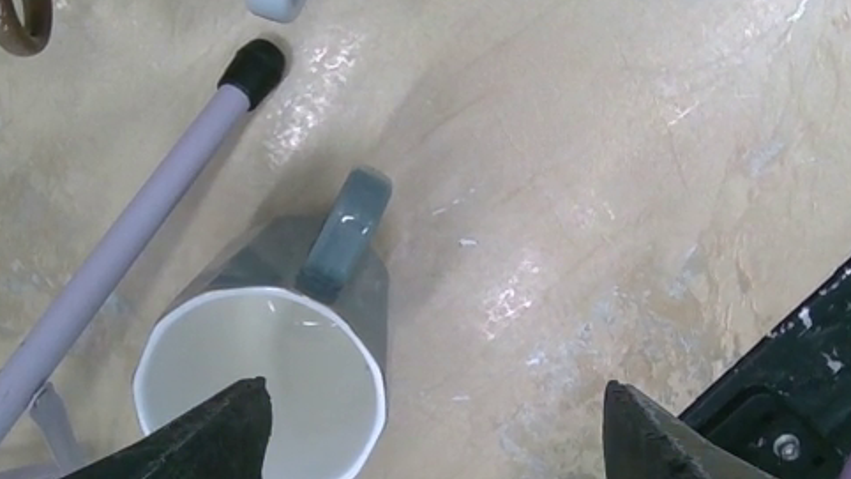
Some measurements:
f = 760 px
Would you agree or disagree with calling it a mistake to say the purple rod at column 223, row 108 is right of the gripper from the camera's view?
Agree
Suppose the purple rod at column 223, row 108 and a cup placed at the exact middle of the image trade positions. Which way does the purple rod at column 223, row 108 travel, left or right?
Right
